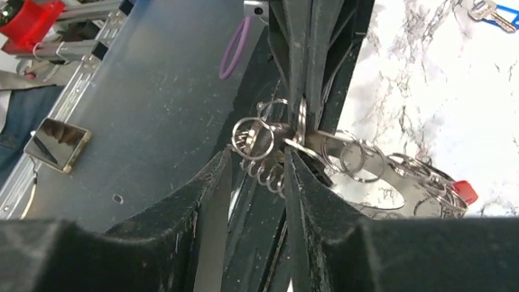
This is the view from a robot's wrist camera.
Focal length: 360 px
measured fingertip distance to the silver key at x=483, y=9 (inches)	13.6
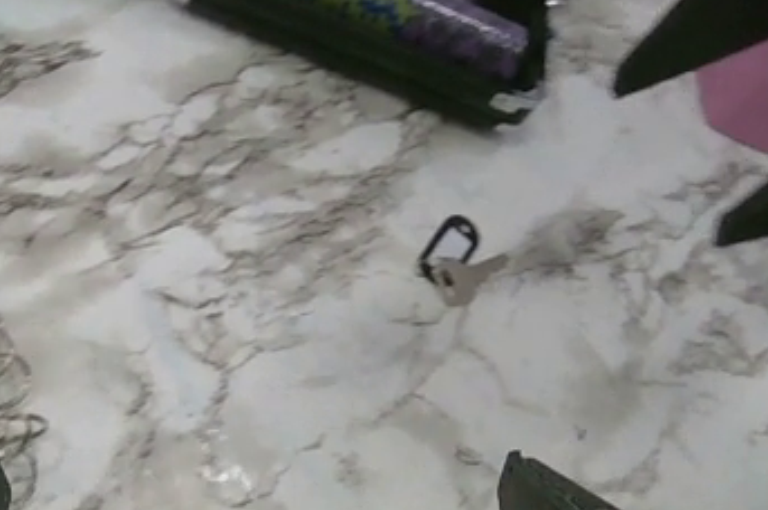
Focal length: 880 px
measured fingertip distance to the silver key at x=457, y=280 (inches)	12.3
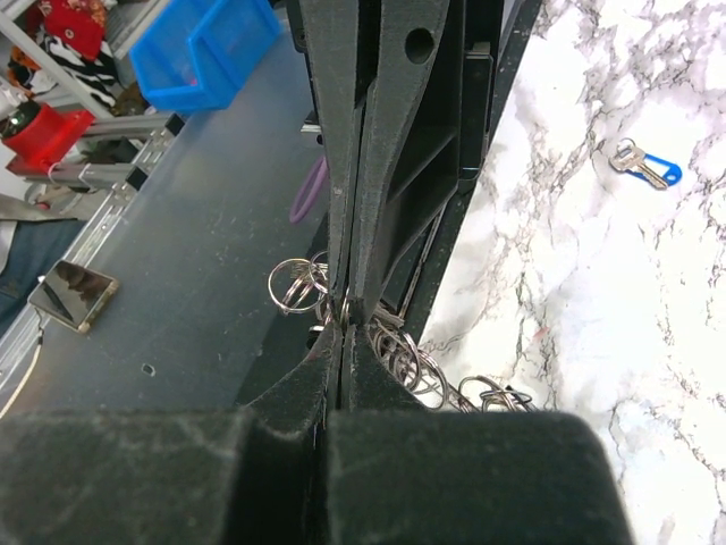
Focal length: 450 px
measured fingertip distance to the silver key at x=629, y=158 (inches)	13.5
